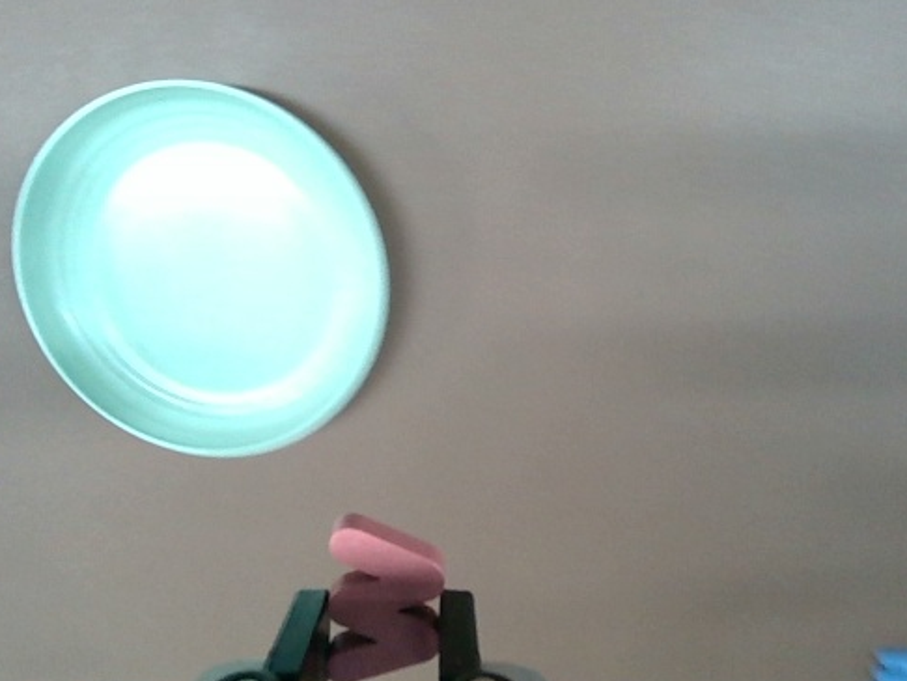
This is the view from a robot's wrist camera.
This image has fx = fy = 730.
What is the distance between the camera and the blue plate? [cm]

39.4 cm

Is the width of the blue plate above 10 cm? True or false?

true

